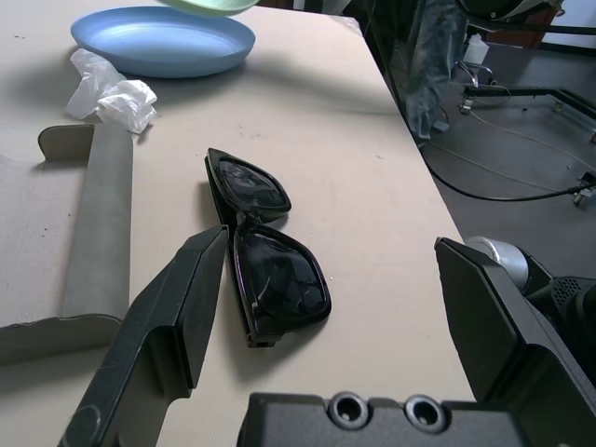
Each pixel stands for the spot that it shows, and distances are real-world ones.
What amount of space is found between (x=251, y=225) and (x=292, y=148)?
0.133m

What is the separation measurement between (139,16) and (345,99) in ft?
0.940

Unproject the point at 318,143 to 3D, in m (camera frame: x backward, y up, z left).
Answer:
(-0.328, 0.072, -0.019)

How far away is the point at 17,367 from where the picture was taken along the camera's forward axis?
153 mm

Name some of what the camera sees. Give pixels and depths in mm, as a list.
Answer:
- pale-blue plate [163, 40]: 436 mm

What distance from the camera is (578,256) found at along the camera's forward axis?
4.809 ft

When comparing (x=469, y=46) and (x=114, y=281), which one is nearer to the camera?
(x=114, y=281)

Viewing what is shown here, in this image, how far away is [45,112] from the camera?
307mm

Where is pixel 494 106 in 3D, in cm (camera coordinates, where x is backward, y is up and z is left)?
(-247.0, 79.9, -135.0)

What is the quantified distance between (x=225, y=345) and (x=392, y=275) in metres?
0.107

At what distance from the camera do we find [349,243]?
0.237 m

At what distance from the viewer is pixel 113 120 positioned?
0.967 feet

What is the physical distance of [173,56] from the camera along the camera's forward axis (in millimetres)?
406

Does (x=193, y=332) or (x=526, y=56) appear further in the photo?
(x=526, y=56)

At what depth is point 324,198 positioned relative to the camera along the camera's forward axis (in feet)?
0.885

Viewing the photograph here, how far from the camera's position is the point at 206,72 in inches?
14.78

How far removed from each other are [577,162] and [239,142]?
7.720 feet

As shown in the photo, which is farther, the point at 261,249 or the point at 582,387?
the point at 261,249
